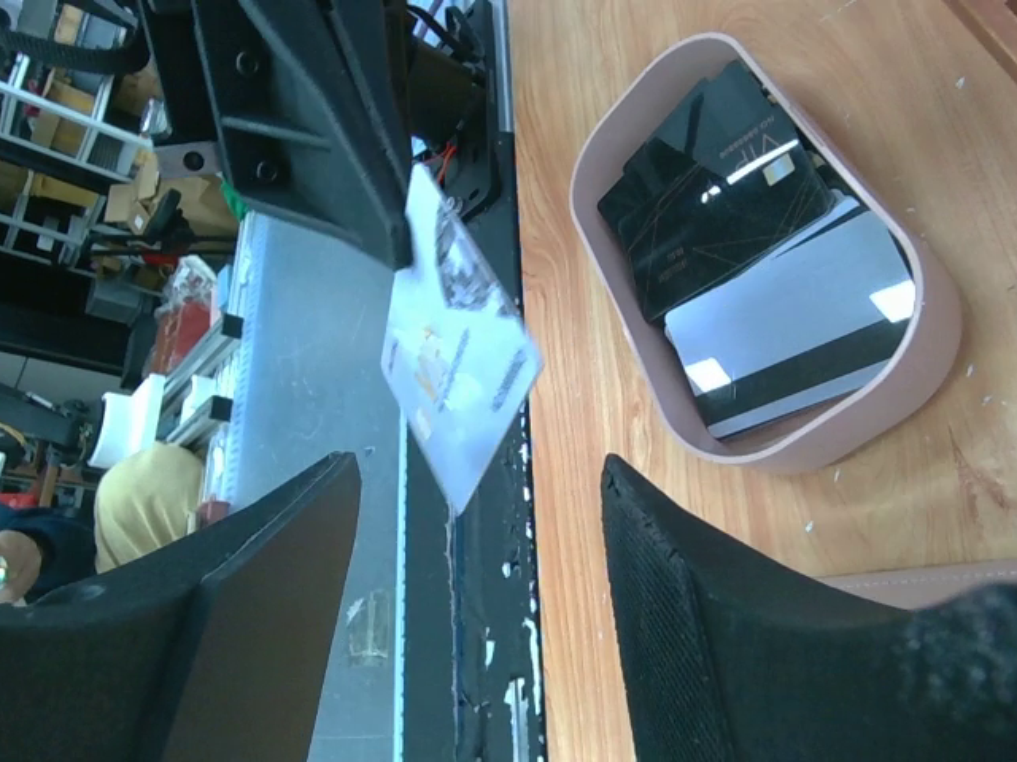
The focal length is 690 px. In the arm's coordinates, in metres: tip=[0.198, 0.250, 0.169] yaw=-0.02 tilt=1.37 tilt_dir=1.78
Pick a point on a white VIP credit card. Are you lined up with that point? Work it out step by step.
White VIP credit card: at (463, 364)
Where the gripper would land if it went straight down: (811, 546)
Error right in the picture ≈ 0.000 m
Error up in the picture ≈ 0.024 m
Picture right, in the arm's axes = (cos(yaw), sin(yaw)) = (cos(-0.02), sin(-0.02)) = (1.000, -0.020)
Picture up, in the arm's axes = (-sin(yaw), cos(yaw)) = (0.020, 1.000)
Move = error right × picture right + error up × picture up = 0.000 × (1.000, -0.020) + 0.024 × (0.020, 1.000) = (0.000, 0.024) m
Target = tip + move = (0.198, 0.250) + (0.000, 0.024) = (0.198, 0.274) m
Distance to move = √(0.000² + 0.024²) = 0.024 m
Lined up (within 0.02 m)? 0.024 ≥ 0.02, so no
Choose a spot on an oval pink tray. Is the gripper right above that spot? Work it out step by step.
Oval pink tray: at (817, 435)
Where the gripper would land if it went straight down: (811, 546)
Error right in the picture ≈ 0.025 m
Error up in the picture ≈ 0.028 m
Picture right, in the arm's axes = (cos(yaw), sin(yaw)) = (cos(-0.02), sin(-0.02)) = (1.000, -0.020)
Picture up, in the arm's axes = (-sin(yaw), cos(yaw)) = (0.020, 1.000)
Move = error right × picture right + error up × picture up = 0.025 × (1.000, -0.020) + 0.028 × (0.020, 1.000) = (0.026, 0.028) m
Target = tip + move = (0.198, 0.250) + (0.026, 0.028) = (0.224, 0.278) m
Distance to move = √(0.026² + 0.028²) = 0.038 m
Lined up (within 0.02 m)? 0.038 ≥ 0.02, so no
